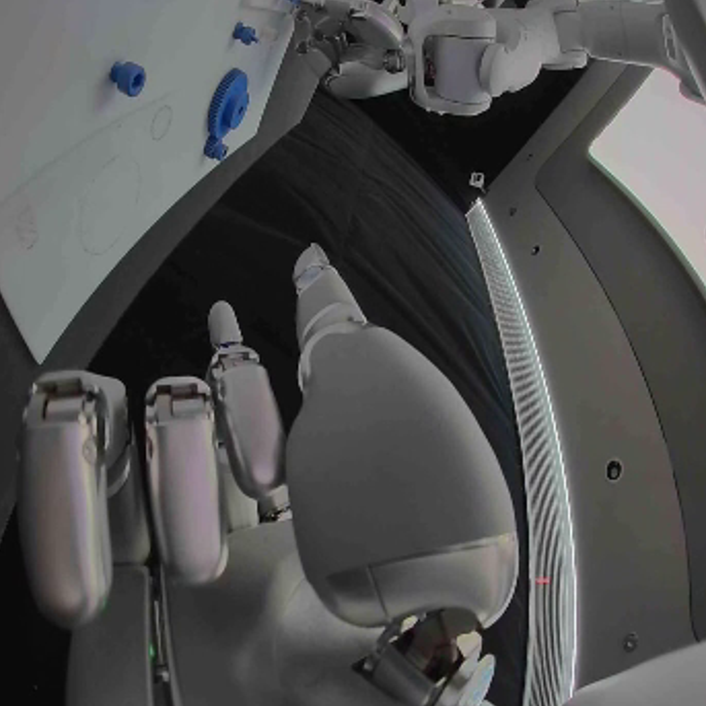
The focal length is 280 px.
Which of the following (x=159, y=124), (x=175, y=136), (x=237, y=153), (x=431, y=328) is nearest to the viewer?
(x=159, y=124)

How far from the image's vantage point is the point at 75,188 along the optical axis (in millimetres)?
89

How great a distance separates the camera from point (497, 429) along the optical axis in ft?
4.054

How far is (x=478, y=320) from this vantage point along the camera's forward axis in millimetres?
1693

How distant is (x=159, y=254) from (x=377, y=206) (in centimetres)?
131.7

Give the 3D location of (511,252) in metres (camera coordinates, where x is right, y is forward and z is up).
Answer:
(1.399, 2.193, 0.691)

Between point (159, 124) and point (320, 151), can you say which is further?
point (320, 151)

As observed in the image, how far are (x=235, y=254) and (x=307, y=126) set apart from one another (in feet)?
3.674

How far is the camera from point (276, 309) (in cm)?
67.5

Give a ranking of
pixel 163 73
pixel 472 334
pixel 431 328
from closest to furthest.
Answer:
pixel 163 73 → pixel 431 328 → pixel 472 334

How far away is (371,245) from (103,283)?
106.8cm

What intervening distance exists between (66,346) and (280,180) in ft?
3.162

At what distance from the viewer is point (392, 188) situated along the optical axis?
1.739 m

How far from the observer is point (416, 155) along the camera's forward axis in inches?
110.72

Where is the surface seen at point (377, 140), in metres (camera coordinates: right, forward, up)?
(0.269, 2.213, 1.499)

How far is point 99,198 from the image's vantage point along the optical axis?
11.4cm

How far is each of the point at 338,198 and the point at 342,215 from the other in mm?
103

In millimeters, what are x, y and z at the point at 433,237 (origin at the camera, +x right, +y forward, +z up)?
(558, 1809, 620)

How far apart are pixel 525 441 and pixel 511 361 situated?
1.654ft

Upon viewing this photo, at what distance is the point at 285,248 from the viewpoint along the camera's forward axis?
0.794 metres

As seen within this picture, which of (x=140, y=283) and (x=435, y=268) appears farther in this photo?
(x=435, y=268)

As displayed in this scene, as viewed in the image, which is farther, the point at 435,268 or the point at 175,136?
the point at 435,268

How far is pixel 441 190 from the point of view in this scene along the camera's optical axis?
9.732 feet
